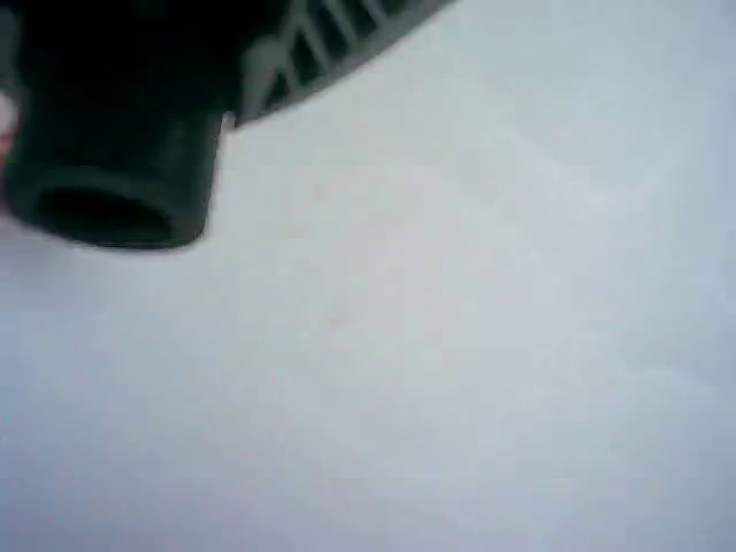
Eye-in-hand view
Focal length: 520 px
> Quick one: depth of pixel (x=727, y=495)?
about 245 mm
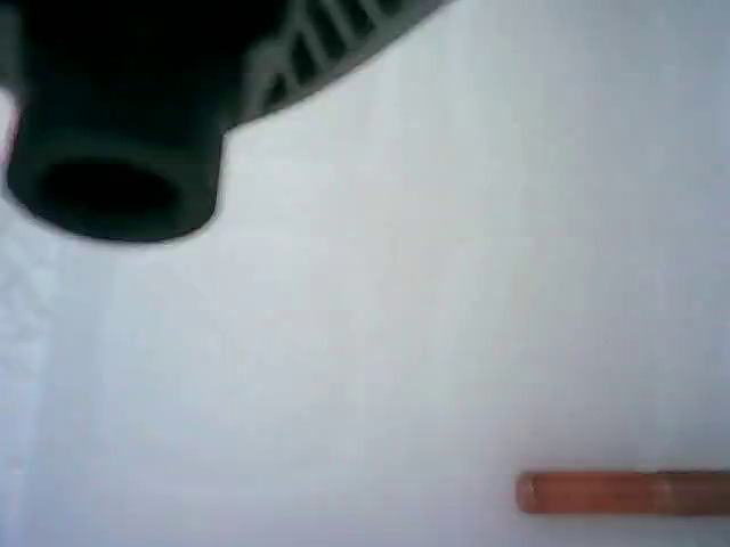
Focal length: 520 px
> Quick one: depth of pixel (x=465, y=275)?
about 257 mm
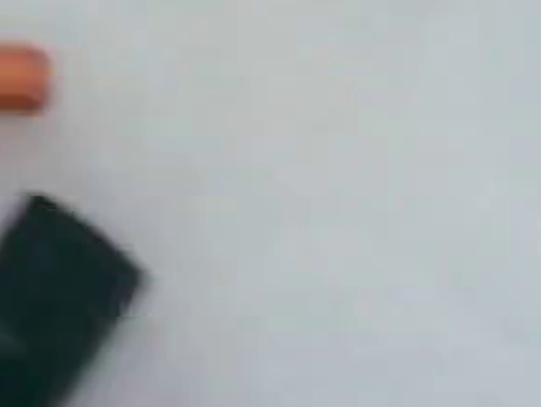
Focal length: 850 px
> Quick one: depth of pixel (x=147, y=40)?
about 255 mm
